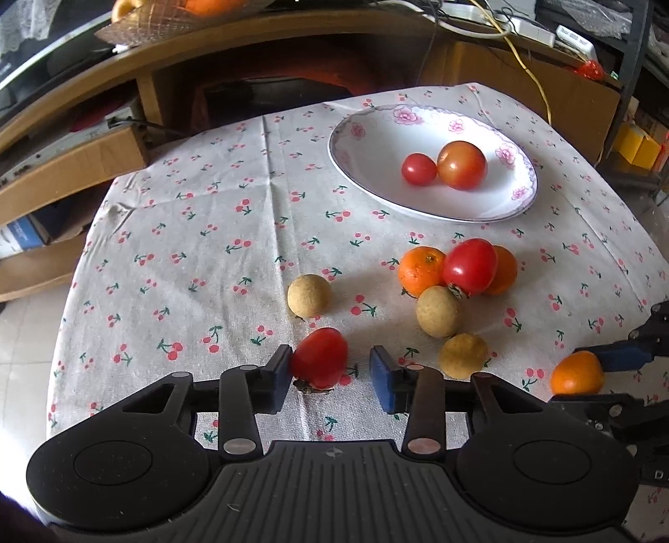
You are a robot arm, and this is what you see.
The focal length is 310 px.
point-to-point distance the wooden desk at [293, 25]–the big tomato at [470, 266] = 0.304 m
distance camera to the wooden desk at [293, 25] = 0.248 m
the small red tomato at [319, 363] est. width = 0.026 m
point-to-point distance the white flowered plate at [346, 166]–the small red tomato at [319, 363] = 0.159 m
